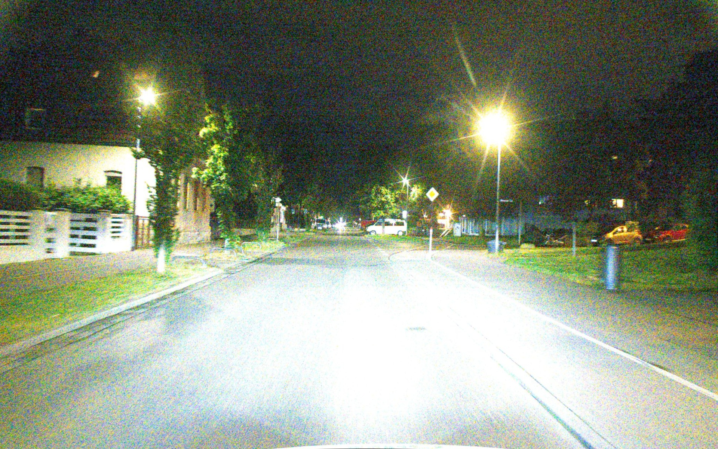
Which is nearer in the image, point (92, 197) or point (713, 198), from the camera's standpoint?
point (713, 198)

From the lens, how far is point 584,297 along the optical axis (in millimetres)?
13124

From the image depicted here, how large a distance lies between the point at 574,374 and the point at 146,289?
30.4ft

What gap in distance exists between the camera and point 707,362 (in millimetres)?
6799

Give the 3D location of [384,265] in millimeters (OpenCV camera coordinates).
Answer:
(742, 1573, 22265)

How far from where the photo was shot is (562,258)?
25111 mm

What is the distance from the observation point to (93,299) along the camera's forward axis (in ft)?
35.7

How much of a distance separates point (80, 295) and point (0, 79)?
24571mm

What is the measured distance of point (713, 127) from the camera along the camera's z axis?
2075 centimetres

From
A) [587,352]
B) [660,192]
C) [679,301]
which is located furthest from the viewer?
[660,192]

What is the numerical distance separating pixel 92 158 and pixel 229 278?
51.7 ft

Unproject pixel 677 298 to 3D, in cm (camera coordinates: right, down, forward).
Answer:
(680, 161, 1312)

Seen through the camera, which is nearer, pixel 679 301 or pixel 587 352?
pixel 587 352

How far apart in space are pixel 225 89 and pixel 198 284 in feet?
36.8

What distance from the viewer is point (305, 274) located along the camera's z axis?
18.3 meters

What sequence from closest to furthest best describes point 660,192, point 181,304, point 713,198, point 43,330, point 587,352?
point 587,352
point 43,330
point 181,304
point 713,198
point 660,192

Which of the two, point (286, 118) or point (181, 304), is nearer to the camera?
point (181, 304)

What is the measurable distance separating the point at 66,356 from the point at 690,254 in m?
17.2

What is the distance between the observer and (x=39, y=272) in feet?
47.8

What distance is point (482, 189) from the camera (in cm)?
5058

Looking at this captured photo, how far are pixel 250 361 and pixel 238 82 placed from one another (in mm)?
18581

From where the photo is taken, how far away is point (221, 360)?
6.73 m

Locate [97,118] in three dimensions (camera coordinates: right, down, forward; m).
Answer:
(-12.90, -4.71, 29.18)
